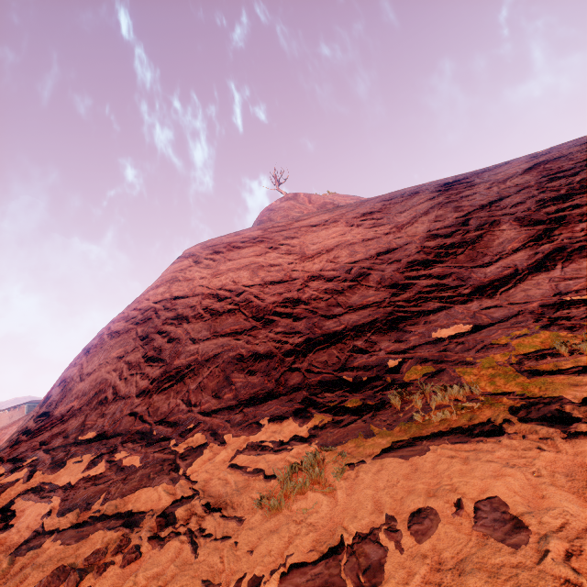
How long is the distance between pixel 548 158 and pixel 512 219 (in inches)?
162

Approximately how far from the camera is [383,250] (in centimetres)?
777

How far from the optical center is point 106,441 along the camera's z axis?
4.59 m

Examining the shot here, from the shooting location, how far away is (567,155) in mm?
8031

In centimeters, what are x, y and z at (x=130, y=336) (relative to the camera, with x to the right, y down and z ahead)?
(-426, 112, 768)

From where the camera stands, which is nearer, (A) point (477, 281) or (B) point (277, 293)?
(A) point (477, 281)

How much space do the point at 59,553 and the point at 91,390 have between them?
4735 millimetres

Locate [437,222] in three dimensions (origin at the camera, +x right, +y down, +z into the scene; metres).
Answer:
(3.87, -1.91, 7.87)

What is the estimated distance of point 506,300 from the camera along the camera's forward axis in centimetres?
423

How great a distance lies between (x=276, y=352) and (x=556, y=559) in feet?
14.2

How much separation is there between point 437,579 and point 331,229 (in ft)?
32.9

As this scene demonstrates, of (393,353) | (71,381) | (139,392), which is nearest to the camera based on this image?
(393,353)

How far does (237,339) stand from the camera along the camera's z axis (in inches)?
241

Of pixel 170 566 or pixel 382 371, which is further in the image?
pixel 382 371

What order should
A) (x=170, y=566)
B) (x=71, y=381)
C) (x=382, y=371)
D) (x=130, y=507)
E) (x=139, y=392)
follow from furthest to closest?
(x=71, y=381), (x=139, y=392), (x=382, y=371), (x=130, y=507), (x=170, y=566)

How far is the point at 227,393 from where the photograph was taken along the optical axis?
15.6 ft

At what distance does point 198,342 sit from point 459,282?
5.37m

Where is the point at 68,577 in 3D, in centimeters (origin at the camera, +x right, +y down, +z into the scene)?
(-154, 194, 200)

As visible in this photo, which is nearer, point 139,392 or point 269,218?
point 139,392

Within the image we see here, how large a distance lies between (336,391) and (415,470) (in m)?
1.82

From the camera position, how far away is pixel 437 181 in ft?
37.6

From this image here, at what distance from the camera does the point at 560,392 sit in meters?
2.25

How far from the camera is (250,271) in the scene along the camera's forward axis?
30.6ft
